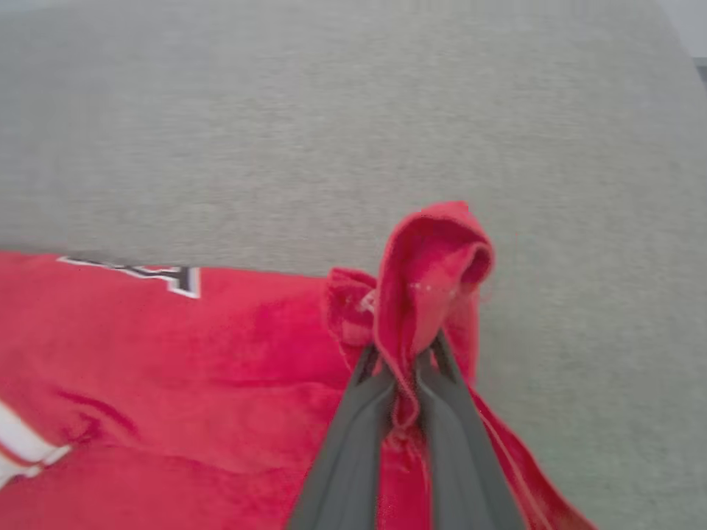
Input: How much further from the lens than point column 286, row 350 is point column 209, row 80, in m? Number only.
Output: 0.093
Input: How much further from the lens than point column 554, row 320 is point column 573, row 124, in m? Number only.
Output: 0.039
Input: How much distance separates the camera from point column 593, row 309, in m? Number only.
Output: 0.169
